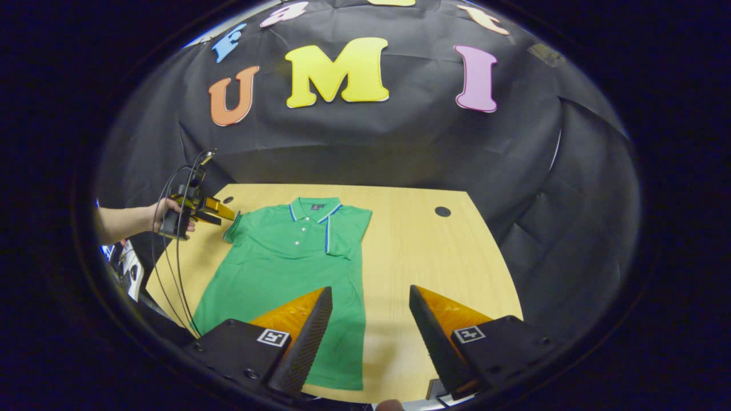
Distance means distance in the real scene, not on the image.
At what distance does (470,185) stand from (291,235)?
67.0 cm

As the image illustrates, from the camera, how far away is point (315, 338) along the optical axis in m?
0.082

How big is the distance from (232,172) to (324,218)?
1.933ft

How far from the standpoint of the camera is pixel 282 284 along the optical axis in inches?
13.51

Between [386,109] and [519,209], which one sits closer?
[386,109]

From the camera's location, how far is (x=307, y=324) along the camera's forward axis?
0.084m

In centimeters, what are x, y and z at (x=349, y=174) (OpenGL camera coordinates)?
(-6.1, 15.2, -67.5)

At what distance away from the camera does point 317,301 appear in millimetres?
117

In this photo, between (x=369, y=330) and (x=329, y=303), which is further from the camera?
(x=369, y=330)

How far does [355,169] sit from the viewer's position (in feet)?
2.145

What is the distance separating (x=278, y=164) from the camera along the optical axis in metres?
0.658

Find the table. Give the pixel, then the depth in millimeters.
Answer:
(428, 251), 429 millimeters

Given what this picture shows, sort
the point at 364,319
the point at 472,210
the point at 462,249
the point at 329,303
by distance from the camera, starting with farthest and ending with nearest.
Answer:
the point at 472,210 → the point at 462,249 → the point at 364,319 → the point at 329,303

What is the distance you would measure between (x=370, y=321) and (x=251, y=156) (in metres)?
0.773

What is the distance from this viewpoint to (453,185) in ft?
2.164

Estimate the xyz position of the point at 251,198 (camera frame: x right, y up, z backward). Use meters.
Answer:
(-0.466, 0.057, -0.642)

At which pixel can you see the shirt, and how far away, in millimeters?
[280, 262], 394 millimeters

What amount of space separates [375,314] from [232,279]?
1.146 feet

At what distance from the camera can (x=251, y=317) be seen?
0.845 feet
